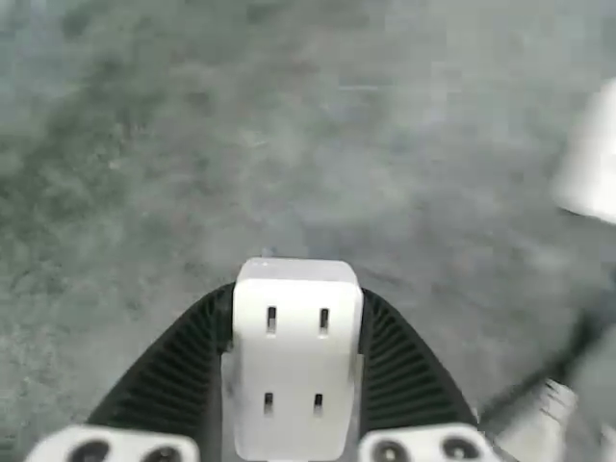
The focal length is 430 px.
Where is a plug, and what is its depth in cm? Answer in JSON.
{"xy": [298, 308], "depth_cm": 10.9}
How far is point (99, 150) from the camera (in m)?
0.16
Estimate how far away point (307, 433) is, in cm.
11.3
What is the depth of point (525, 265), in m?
0.18
